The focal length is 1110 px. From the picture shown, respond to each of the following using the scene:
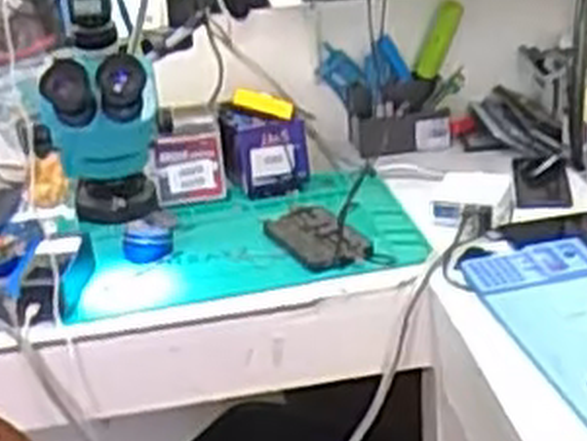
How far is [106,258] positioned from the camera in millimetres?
1410

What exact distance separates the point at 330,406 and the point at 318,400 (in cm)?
1.9

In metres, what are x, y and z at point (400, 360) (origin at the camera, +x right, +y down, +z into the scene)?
(0.126, 0.164, 1.304)

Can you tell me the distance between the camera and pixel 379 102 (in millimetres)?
1626

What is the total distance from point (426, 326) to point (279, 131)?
0.36m

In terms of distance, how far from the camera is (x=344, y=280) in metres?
1.30

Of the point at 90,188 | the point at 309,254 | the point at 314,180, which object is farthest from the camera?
the point at 314,180

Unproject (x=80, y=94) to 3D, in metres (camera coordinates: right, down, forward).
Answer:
(-0.210, -0.124, 1.107)

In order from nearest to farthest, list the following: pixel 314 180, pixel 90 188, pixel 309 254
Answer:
1. pixel 90 188
2. pixel 309 254
3. pixel 314 180

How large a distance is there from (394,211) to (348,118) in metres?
0.25

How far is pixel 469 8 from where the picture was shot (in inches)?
64.16

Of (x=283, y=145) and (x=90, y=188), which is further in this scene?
(x=283, y=145)

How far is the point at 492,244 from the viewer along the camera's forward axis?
1359 mm

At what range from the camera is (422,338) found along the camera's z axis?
1.28 m

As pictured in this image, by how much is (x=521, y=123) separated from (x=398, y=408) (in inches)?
18.53

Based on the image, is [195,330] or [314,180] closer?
[195,330]

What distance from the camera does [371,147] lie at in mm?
1675

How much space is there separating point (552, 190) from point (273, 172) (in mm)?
399

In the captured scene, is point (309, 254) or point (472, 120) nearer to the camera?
point (309, 254)

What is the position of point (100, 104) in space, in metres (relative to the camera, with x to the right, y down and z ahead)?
(-0.194, -0.117, 1.126)

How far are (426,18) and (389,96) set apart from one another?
5.02 inches

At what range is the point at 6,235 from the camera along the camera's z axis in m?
1.46

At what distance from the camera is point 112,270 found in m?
1.38
